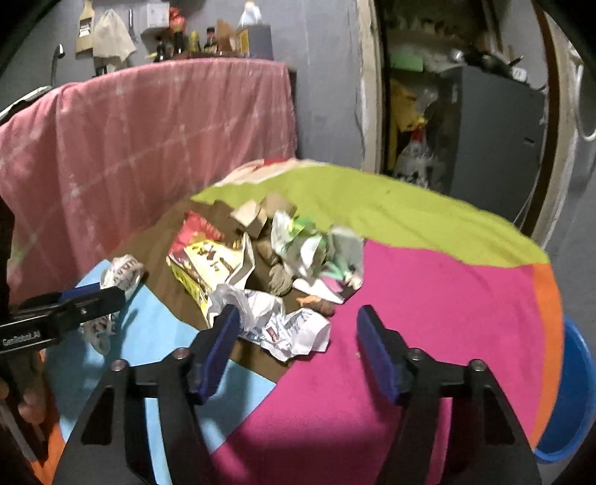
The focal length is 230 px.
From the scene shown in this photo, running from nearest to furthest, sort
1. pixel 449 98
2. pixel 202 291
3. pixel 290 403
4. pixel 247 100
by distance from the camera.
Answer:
pixel 290 403, pixel 202 291, pixel 247 100, pixel 449 98

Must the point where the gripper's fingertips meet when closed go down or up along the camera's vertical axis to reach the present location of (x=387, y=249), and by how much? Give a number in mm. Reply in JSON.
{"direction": "up", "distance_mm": 35}

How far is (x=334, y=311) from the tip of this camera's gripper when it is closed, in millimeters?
30

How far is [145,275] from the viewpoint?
181mm

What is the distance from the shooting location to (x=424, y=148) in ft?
4.083

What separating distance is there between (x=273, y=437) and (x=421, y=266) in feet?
0.516

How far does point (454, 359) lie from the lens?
0.101 metres

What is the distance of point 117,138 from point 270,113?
38.3 centimetres

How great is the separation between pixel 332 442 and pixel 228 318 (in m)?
0.080

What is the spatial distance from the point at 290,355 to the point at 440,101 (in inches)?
59.28

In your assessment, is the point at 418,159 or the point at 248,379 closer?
the point at 248,379

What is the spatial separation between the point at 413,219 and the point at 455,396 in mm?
194

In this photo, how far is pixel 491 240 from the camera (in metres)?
0.161

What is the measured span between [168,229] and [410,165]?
4.975ft

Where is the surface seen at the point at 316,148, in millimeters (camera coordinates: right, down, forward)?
(68, -329, 704)

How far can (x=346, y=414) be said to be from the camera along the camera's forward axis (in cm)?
9.1

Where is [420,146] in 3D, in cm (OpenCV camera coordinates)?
(83.2, -68.0, 125.3)

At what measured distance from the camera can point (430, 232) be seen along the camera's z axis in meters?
0.194

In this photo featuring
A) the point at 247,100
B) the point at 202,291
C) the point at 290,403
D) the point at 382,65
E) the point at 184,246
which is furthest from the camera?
the point at 382,65

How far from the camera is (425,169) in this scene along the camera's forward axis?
1.290 metres

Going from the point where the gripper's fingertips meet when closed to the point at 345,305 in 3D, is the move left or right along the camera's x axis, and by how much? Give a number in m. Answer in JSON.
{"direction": "right", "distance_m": 0.033}

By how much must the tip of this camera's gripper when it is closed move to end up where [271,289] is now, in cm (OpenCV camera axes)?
(-1.9, -0.7, 3.5)

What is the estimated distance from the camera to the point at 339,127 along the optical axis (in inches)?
24.84

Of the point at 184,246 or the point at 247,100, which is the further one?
the point at 247,100

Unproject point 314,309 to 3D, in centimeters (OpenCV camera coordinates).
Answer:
(1.3, 4.0, 14.6)

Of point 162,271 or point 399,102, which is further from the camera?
point 399,102

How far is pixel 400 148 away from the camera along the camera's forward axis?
1365 mm
